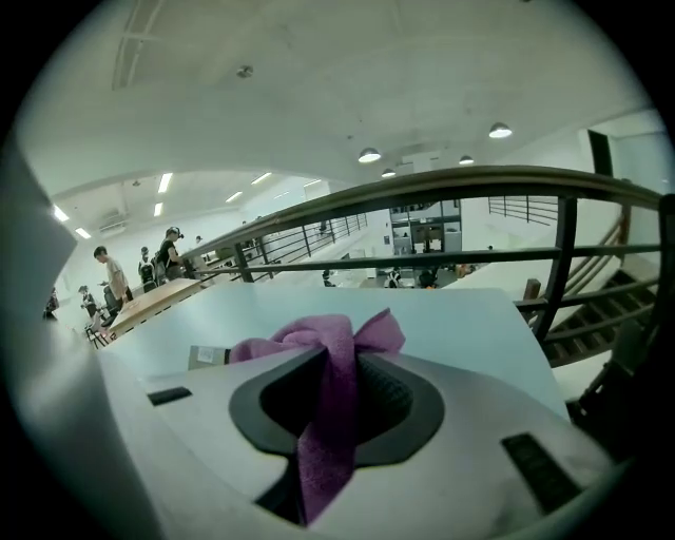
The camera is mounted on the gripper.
dist the point at [274, 222] to the metal railing at [476, 253] - 28.0 inches.
more distant of the metal railing at [476, 253] / the point at [274, 222] - The point at [274, 222].
3D dist the point at [295, 213] to the point at [383, 132] - 202.9 inches.
spatial distance the point at [423, 306] to the point at [438, 158] - 284.5 inches.
range delta the point at [438, 158] minus the point at [295, 213] - 169.7 inches.
the point at [469, 313] camera depth - 9.2 inches.
